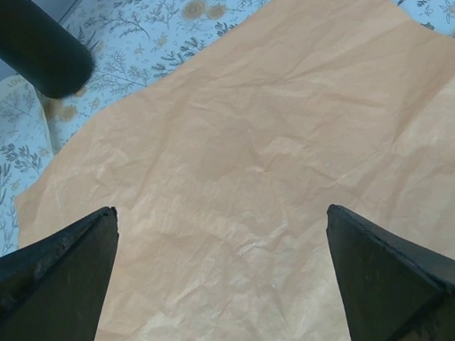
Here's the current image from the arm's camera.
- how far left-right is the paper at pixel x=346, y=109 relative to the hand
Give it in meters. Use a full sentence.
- For the fingers to line up with the paper at pixel x=346, y=109, the hand should shift 0.131 meters to the right.
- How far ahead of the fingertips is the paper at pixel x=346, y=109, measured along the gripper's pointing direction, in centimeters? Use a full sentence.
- Along the gripper's pointing direction, the paper at pixel x=346, y=109 lies ahead of the fingertips by 22.7 centimeters.
